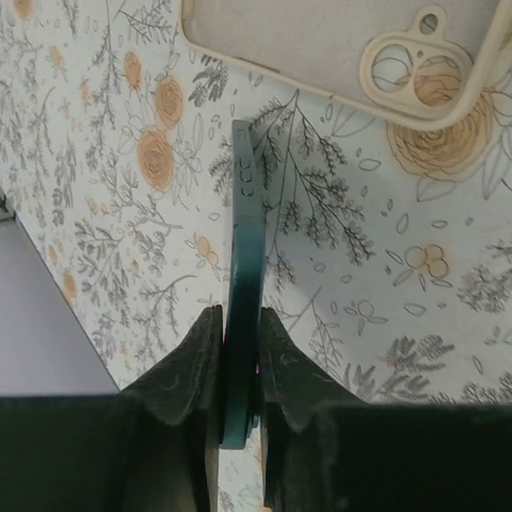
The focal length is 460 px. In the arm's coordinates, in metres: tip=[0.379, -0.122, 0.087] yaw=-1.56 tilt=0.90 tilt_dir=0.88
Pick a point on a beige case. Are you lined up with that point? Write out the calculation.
Beige case: at (337, 47)
Spot straight below the gripper: (368, 261)
Gap right in the picture ~ -0.017 m
Gap up in the picture ~ 0.087 m
Picture right, in the arm's axes = (cos(yaw), sin(yaw)) = (cos(-1.56), sin(-1.56)) = (0.011, -1.000)
Picture up, in the arm's axes = (-sin(yaw), cos(yaw)) = (1.000, 0.011)
Move = gap right * picture right + gap up * picture up = -0.017 * (0.011, -1.000) + 0.087 * (1.000, 0.011) = (0.087, 0.018) m
Target = tip + move = (0.379, -0.122) + (0.087, 0.018) = (0.466, -0.104) m
Distance to move = sqrt(0.087**2 + 0.018**2) = 0.089 m
Lined up (within 0.02 m)? 0.089 >= 0.02, so no
